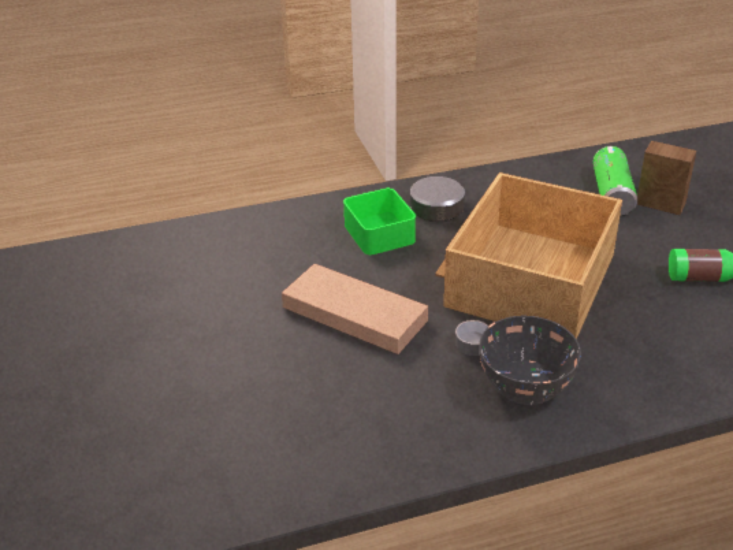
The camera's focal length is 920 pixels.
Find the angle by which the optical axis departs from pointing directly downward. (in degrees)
About 53 degrees.
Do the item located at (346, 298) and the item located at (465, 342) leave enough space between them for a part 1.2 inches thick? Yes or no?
Yes.
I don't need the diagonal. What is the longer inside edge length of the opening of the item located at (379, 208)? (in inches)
About 3.6 inches.
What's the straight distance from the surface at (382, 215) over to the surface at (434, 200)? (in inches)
About 3.4 inches.
